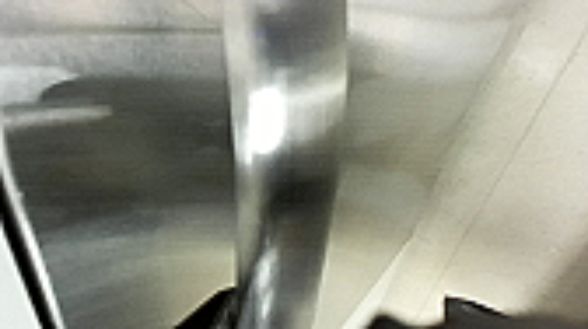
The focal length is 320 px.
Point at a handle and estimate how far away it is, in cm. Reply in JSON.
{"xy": [285, 152], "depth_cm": 10.2}
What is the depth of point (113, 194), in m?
0.13
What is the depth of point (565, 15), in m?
0.58
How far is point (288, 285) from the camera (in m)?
0.12
